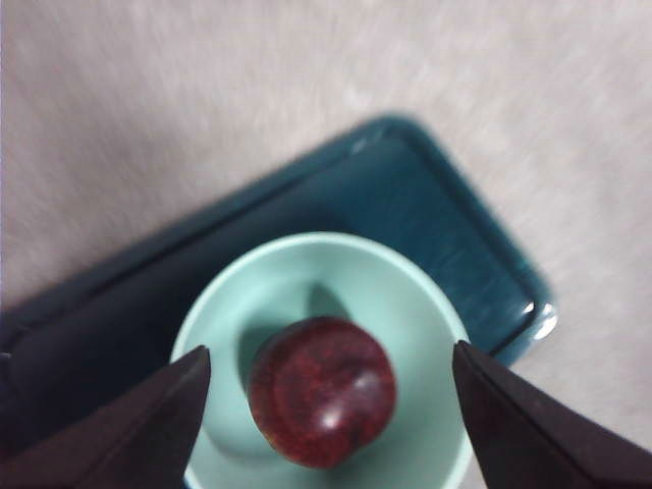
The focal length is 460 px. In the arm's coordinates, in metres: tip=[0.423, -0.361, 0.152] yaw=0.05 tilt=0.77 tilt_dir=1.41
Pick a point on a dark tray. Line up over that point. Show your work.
Dark tray: pixel (87, 340)
Going straight down, the gripper lands at: (304, 381)
Gap right in the picture ≈ -0.095 m
Gap up in the picture ≈ 0.022 m
Picture right, in the arm's axes = (cos(yaw), sin(yaw)) = (cos(0.05), sin(0.05)) = (0.999, 0.050)
Picture up, in the arm's axes = (-sin(yaw), cos(yaw)) = (-0.050, 0.999)
Move = gap right × picture right + gap up × picture up = -0.095 × (0.999, 0.050) + 0.022 × (-0.050, 0.999) = (-0.096, 0.017) m
Goal = tip + move = (0.423, -0.361) + (-0.096, 0.017) = (0.327, -0.344) m
Length of the move = √((-0.096)² + 0.017²) = 0.097 m
Lined up before the move (within 0.02 m)? 0.097 ≥ 0.02, so no
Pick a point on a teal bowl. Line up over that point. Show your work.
Teal bowl: pixel (297, 277)
Going straight down, the gripper lands at: (304, 381)
Gap right in the picture ≈ 0.000 m
Gap up in the picture ≈ 0.051 m
Picture right, in the arm's axes = (cos(yaw), sin(yaw)) = (cos(0.05), sin(0.05)) = (0.999, 0.050)
Picture up, in the arm's axes = (-sin(yaw), cos(yaw)) = (-0.050, 0.999)
Move = gap right × picture right + gap up × picture up = 0.000 × (0.999, 0.050) + 0.051 × (-0.050, 0.999) = (-0.003, 0.051) m
Goal = tip + move = (0.423, -0.361) + (-0.003, 0.051) = (0.420, -0.310) m
Length of the move = √((-0.003)² + 0.051²) = 0.051 m
Lined up before the move (within 0.02 m)? 0.051 ≥ 0.02, so no
